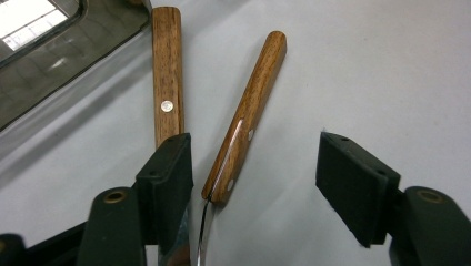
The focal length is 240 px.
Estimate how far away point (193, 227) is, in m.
0.114
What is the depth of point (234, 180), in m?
0.118
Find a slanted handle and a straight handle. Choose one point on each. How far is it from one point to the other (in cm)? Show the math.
Slanted handle: at (248, 116), depth ≈ 11.9 cm
Straight handle: at (168, 72), depth ≈ 12.6 cm
Difference in the image plane ≈ 4.8 cm
Depth difference = 12.6 - 11.9 = 0.7 cm
Straight-line distance = √(difference in the image plane² + depth difference²) = √(4.8² + 0.7²) = 4.9 cm
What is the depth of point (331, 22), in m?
0.159
